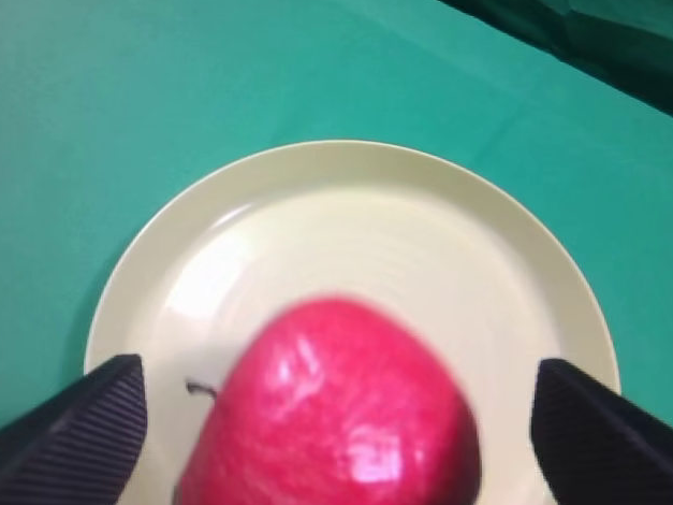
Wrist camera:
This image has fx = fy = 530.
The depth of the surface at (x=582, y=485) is 0.100 meters.
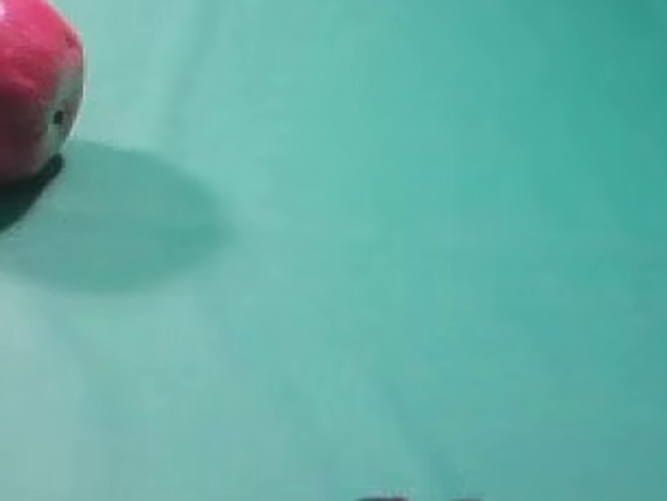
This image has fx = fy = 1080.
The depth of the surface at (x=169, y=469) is 0.304 meters.
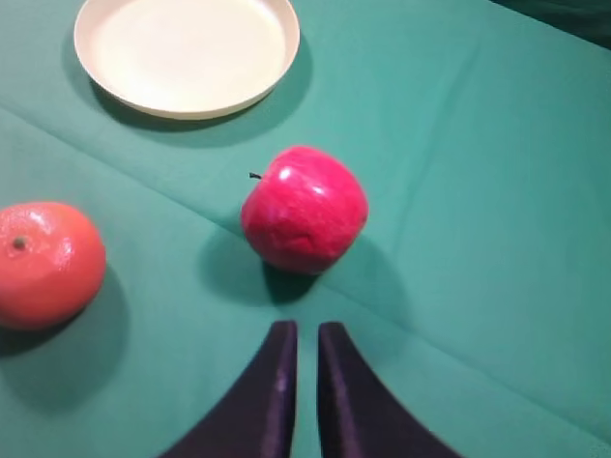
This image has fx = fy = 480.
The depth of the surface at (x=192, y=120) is 0.385 meters.
